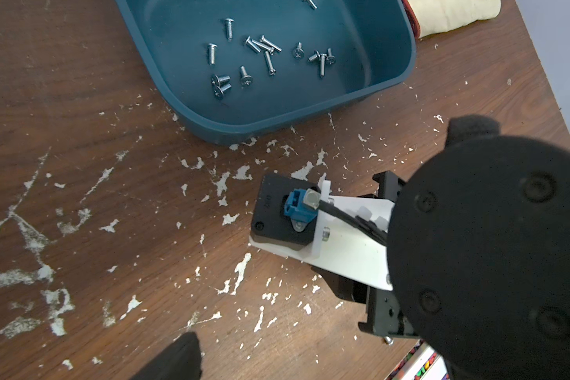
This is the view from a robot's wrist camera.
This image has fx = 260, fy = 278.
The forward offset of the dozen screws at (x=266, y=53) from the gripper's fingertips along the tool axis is 23.4 centimeters.
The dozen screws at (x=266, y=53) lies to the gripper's left.
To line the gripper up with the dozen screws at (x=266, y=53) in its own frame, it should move 5.6 centimeters left and 8.9 centimeters up.
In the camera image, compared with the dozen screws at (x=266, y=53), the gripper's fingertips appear lower.
